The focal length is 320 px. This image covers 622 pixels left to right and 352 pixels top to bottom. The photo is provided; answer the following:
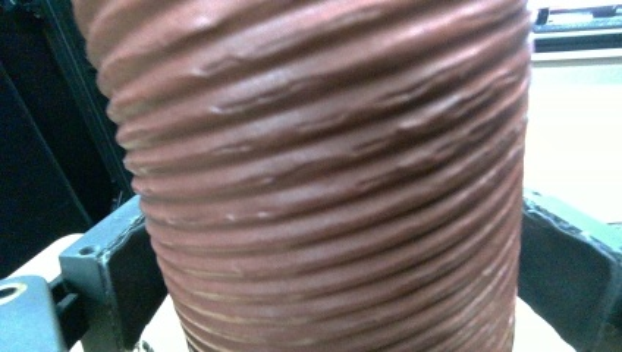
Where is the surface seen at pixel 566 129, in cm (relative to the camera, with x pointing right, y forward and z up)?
(103.0, 126.9, 18.4)

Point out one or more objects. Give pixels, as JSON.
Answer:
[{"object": "cup", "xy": [323, 176]}]

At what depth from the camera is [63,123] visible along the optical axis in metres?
1.135

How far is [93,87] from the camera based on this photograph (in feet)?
3.751

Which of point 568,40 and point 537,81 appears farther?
point 537,81

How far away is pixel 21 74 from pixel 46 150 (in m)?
0.249

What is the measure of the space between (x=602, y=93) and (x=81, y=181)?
2.002m

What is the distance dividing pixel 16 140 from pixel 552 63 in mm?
1868

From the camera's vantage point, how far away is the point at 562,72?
1.187 m

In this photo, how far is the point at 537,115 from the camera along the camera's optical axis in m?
1.271

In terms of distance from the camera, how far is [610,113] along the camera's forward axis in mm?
1216

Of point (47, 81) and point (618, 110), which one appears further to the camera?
point (618, 110)

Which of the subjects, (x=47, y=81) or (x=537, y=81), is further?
(x=537, y=81)

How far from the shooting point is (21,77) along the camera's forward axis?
3.295 ft

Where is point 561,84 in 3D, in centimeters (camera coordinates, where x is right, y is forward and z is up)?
(95.7, 120.7, 34.8)

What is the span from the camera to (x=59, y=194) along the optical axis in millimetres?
1136

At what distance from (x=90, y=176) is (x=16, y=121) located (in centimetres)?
30.9

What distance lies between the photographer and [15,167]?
100.1 cm
